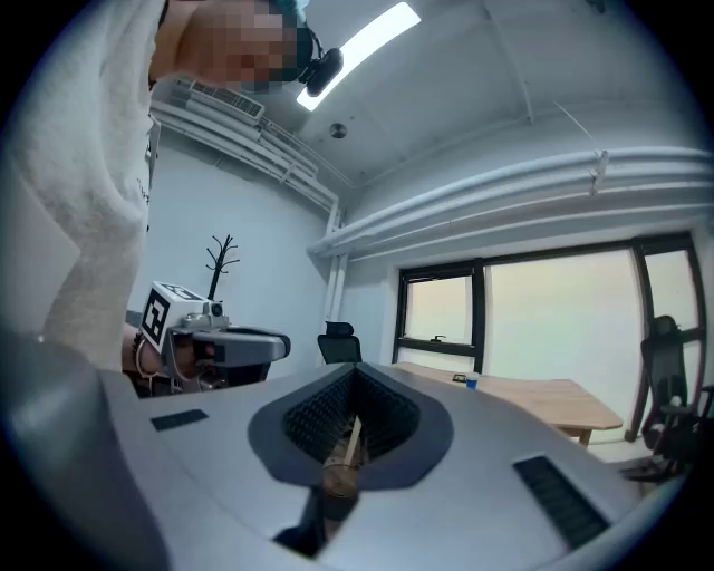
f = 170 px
Compared with the spot at <360, 250>, is the spot at <478, 235> closer to the camera?
Options: No | Yes
=> Yes
Please estimate how far the spot at <478, 235> lies from the spot at <394, 223>.
Options: 0.8 m | 1.4 m
=> 0.8 m
Estimate depth: the spot at <336, 267>.
Options: 2.3 m | 4.1 m
=> 2.3 m
Range to the spot at <359, 323>?
Options: 3.6 m | 1.1 m | 2.0 m
=> 2.0 m
Is the spot at <348, 194> or the spot at <249, 199> the nearer one?
Options: the spot at <348, 194> | the spot at <249, 199>
=> the spot at <249, 199>
